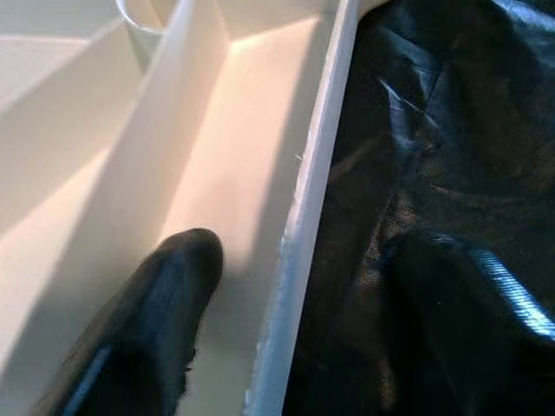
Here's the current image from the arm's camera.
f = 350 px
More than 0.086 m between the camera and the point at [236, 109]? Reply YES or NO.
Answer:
YES
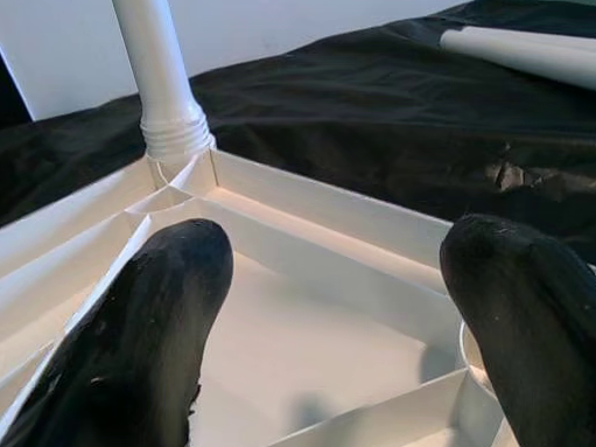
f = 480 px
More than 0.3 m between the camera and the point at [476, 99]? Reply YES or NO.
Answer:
YES
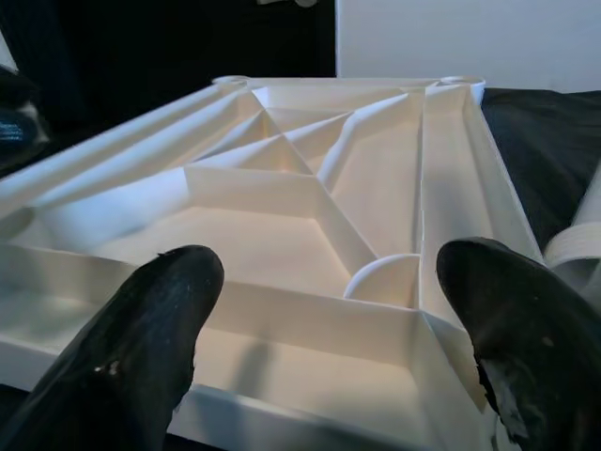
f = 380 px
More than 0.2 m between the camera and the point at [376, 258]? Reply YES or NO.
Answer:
NO
